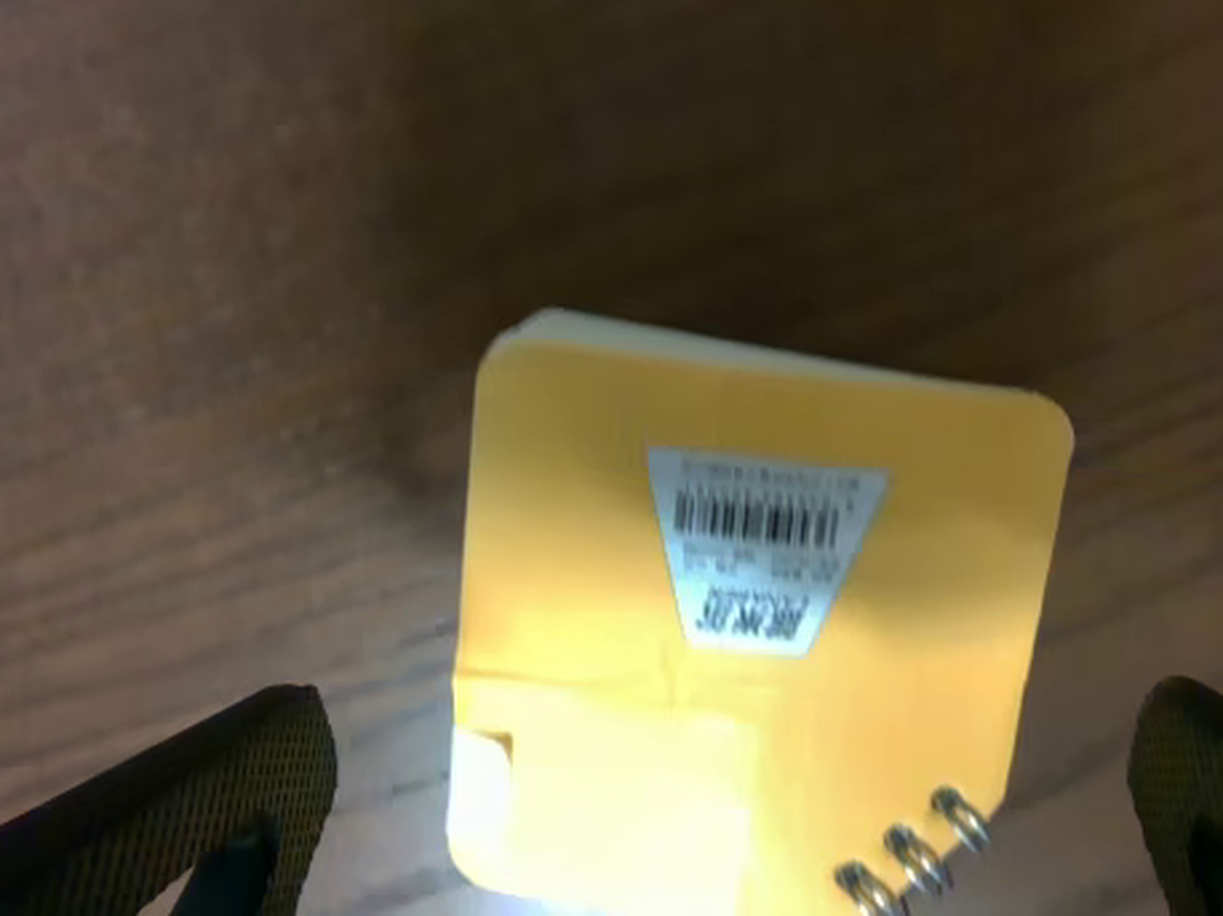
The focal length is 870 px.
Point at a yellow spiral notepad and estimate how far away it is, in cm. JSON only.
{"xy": [762, 516], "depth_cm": 11.2}
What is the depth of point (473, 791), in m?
0.120
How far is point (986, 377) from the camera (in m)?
0.130
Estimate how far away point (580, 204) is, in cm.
12.5
